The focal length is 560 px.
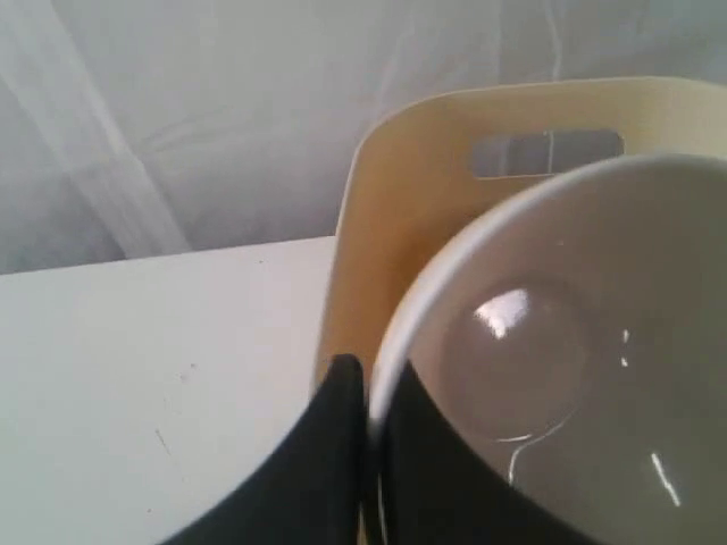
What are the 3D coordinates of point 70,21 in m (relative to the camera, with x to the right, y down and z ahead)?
(-0.185, -0.144, 0.359)

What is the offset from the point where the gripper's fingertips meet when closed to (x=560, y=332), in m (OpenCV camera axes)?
(0.054, -0.008, 0.037)

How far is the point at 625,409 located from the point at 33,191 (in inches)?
18.41

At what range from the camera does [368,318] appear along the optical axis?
0.812 ft

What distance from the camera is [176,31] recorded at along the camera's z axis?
1.207 ft

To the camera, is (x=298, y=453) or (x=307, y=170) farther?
(x=307, y=170)

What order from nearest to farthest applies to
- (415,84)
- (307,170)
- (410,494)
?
(410,494) → (415,84) → (307,170)

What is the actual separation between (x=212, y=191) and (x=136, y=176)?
0.196 ft

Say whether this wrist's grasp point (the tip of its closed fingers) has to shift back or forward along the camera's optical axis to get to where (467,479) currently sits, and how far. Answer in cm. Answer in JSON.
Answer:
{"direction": "back", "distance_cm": 4.7}

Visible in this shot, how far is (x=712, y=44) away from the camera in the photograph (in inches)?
15.17

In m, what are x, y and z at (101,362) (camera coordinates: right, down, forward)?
(-0.175, 0.078, 0.380)

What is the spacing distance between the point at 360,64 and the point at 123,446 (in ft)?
0.948

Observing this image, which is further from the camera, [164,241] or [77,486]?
[164,241]

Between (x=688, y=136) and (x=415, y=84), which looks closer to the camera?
(x=688, y=136)

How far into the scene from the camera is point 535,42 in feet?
1.261

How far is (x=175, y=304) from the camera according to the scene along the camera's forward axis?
0.410m

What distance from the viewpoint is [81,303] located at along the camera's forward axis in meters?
0.423

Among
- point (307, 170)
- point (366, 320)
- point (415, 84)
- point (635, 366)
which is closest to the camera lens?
point (635, 366)

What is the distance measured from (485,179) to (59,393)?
0.300 m

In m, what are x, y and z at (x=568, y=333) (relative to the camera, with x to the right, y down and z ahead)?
(0.058, 0.024, 0.156)

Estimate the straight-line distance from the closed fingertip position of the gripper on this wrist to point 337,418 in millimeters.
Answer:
32

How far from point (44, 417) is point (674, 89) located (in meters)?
0.395

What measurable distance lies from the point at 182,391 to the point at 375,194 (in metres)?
0.190

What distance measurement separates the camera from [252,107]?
0.413m

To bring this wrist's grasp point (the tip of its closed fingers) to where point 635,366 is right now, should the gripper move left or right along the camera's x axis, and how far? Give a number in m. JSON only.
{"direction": "right", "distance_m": 0.073}

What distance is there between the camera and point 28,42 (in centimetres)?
36.8

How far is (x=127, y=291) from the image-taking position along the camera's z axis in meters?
0.427
